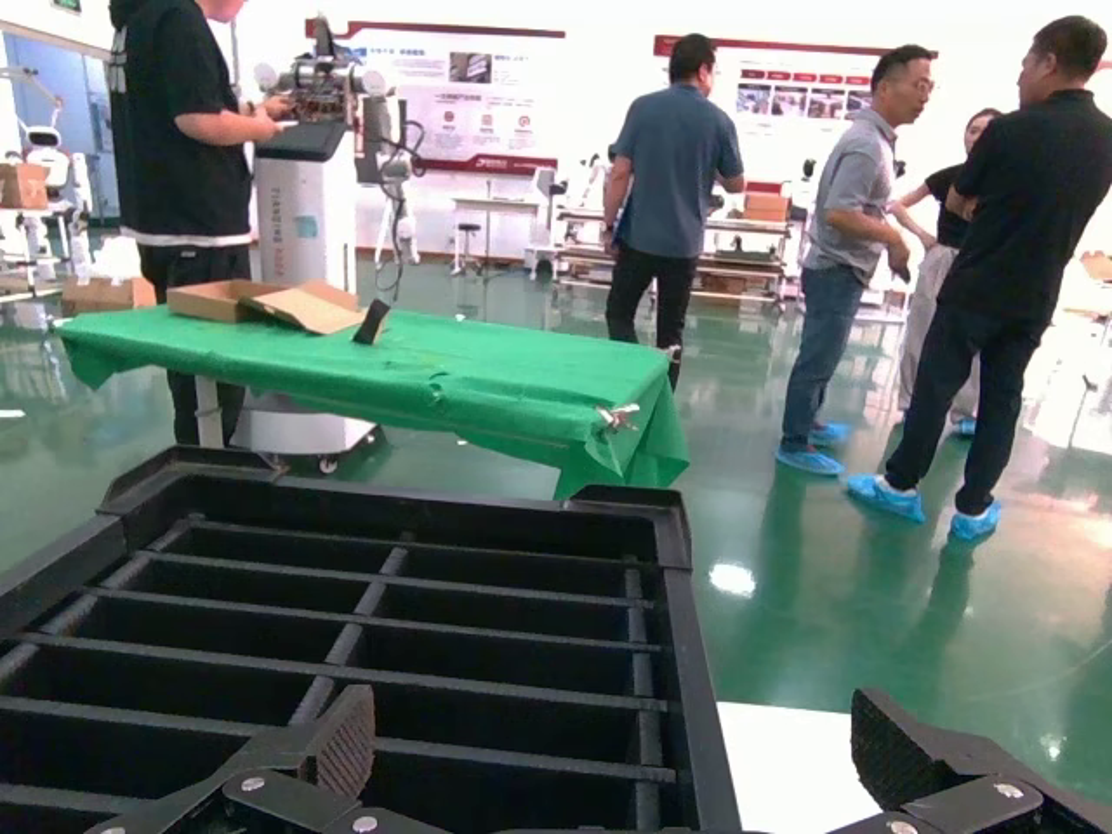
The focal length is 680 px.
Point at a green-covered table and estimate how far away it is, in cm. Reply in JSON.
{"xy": [400, 376], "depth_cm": 119.4}
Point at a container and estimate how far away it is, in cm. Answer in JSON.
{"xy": [433, 598], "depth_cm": 33.8}
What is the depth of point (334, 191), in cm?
229.9
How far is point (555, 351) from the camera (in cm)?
144.0
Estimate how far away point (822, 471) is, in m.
2.778
